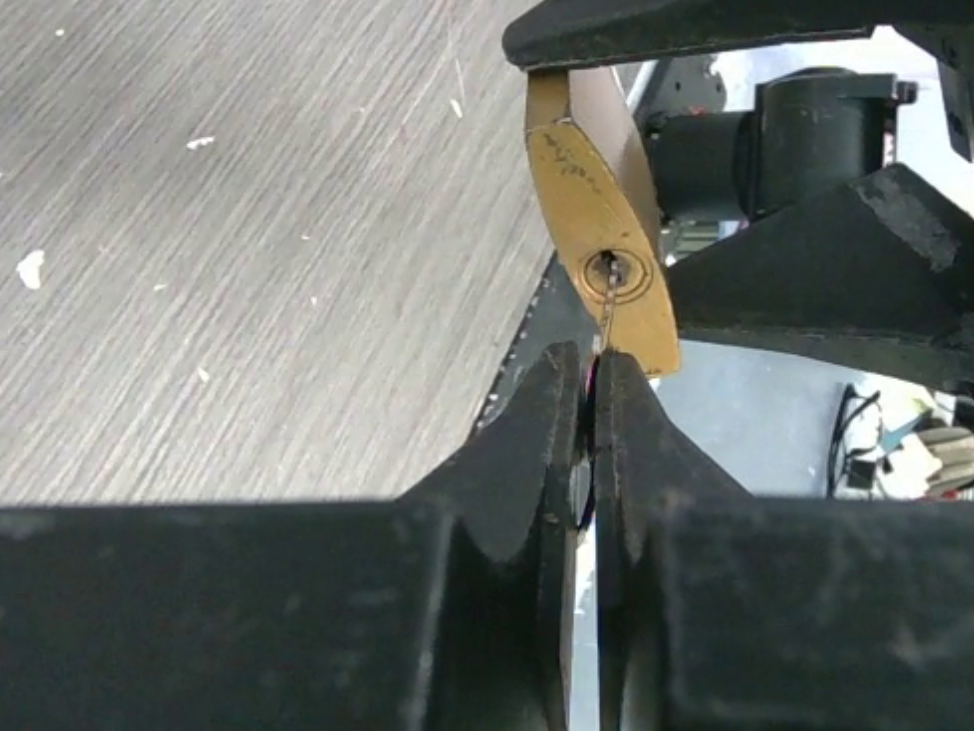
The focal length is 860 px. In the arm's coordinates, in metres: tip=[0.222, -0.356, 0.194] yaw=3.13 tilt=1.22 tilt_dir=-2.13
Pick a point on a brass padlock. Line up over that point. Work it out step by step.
Brass padlock: pixel (588, 164)
Going straight down, the gripper lands at: (82, 339)
Offset right in the image ≈ 0.003 m
Offset up in the image ≈ 0.034 m
Image right, in the arm's axes = (cos(yaw), sin(yaw)) = (cos(3.13), sin(3.13)) = (-1.000, 0.012)
Image up, in the arm's axes = (-sin(yaw), cos(yaw)) = (-0.012, -1.000)
Move = offset right · image right + offset up · image up = 0.003 · (-1.000, 0.012) + 0.034 · (-0.012, -1.000) = (-0.003, -0.034) m
Target = tip + move = (0.222, -0.356) + (-0.003, -0.034) = (0.219, -0.390) m
Length of the move = √((-0.003)² + (-0.034)²) = 0.034 m
Lined up before the move (within 0.02 m)? 0.034 ≥ 0.02, so no
